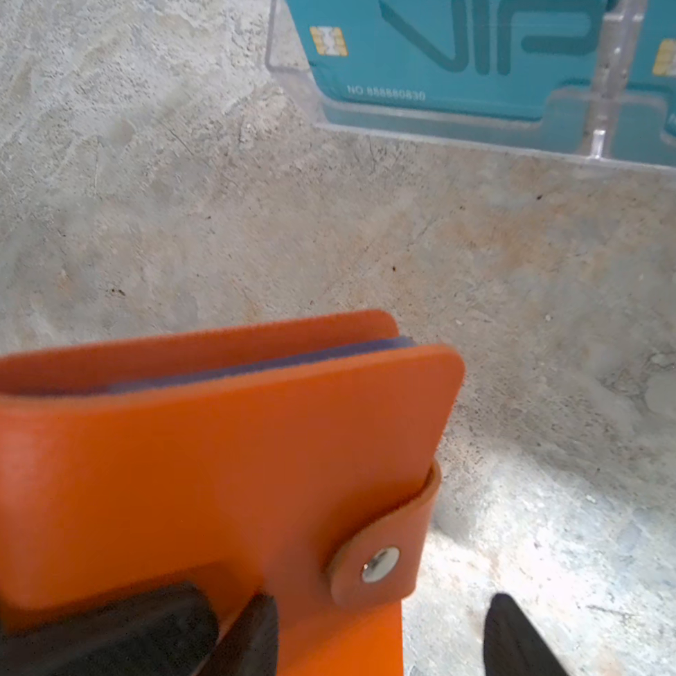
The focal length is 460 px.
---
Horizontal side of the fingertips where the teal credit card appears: right
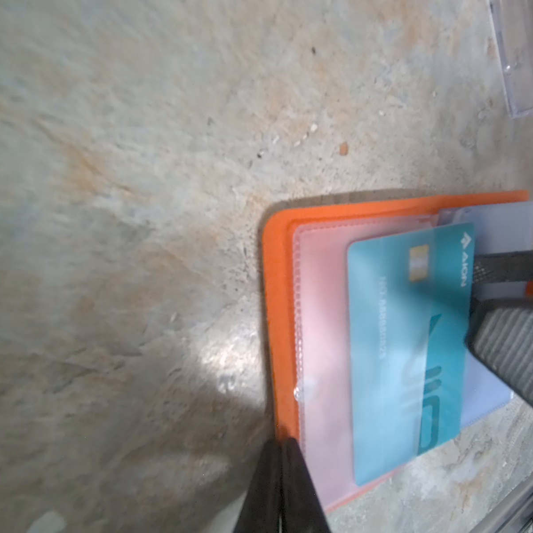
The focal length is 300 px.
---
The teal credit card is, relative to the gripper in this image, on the right.
